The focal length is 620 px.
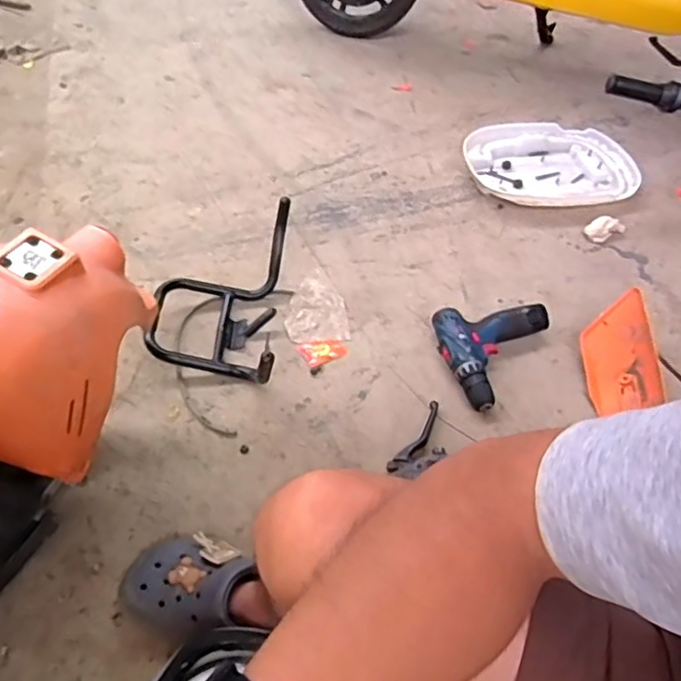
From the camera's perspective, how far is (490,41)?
1.70m

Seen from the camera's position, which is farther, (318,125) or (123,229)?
(318,125)

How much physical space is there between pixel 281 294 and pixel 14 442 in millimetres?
578

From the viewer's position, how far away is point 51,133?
1316 millimetres

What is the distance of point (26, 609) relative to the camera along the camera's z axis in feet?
2.35

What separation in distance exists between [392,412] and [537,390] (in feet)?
0.74

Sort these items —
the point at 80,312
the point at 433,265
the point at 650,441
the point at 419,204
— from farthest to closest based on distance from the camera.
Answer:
the point at 419,204 → the point at 433,265 → the point at 80,312 → the point at 650,441

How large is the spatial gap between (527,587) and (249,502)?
578 millimetres

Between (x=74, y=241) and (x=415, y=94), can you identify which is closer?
(x=74, y=241)

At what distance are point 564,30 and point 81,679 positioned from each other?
1832mm

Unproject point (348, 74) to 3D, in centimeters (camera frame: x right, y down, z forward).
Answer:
(2.0, -65.7, 154.3)

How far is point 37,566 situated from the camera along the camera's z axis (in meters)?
0.75

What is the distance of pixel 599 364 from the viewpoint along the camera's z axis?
0.96 metres

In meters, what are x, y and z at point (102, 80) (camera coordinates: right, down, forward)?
(-0.564, -0.617, 1.480)

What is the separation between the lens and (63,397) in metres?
0.55

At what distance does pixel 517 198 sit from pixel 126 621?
3.158ft

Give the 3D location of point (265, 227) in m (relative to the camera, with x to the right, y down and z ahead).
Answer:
(-0.138, -0.209, 1.151)

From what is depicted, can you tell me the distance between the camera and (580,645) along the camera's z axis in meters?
0.33

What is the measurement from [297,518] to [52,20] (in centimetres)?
178.8

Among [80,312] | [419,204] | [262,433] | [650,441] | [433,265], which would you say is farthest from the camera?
[419,204]

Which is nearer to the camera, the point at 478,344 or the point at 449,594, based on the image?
the point at 449,594

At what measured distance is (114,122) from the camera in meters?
1.36

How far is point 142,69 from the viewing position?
1.52m
